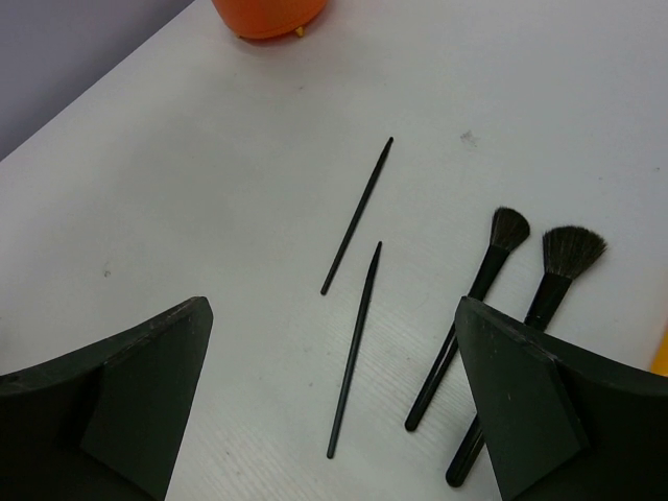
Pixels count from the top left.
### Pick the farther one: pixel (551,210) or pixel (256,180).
pixel (256,180)

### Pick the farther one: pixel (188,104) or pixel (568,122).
pixel (188,104)

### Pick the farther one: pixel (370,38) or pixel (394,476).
pixel (370,38)

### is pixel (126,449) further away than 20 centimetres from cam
no

